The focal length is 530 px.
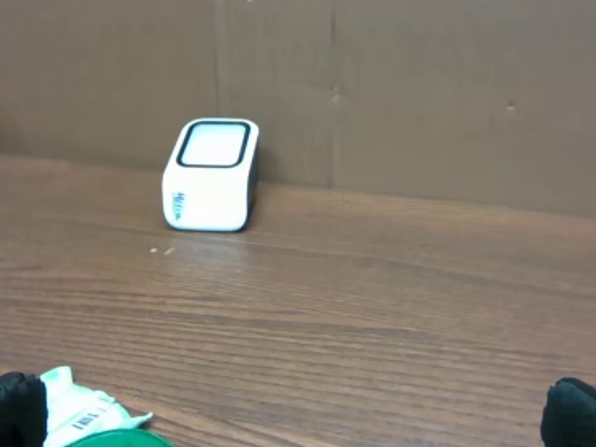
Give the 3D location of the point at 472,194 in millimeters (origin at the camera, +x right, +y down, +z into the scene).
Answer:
(203, -34, 610)

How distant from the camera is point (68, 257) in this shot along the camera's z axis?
0.511 metres

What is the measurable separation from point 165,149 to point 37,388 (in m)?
0.648

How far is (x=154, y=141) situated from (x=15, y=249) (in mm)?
251

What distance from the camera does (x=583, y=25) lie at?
1.645ft

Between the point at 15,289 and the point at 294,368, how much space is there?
26.6 cm

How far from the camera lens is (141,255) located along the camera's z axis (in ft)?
1.682

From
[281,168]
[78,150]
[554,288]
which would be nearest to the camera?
[554,288]

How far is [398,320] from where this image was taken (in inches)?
16.41

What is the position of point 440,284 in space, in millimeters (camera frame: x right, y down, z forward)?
(125, 54, 461)

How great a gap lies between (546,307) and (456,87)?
0.837 feet

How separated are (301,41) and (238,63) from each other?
85 millimetres

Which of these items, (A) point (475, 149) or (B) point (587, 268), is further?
(A) point (475, 149)

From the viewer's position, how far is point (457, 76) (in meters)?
0.557

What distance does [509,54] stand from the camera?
532 mm

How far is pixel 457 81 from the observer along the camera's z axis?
559 millimetres

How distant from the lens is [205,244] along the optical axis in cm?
53.1

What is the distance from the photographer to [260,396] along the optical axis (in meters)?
0.346

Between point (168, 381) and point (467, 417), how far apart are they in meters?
0.196

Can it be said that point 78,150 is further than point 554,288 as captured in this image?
Yes

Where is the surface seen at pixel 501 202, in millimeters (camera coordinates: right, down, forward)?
(235, -24, 604)

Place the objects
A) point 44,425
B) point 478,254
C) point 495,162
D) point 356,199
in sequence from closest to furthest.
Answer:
1. point 44,425
2. point 478,254
3. point 495,162
4. point 356,199

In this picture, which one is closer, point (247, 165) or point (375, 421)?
point (375, 421)
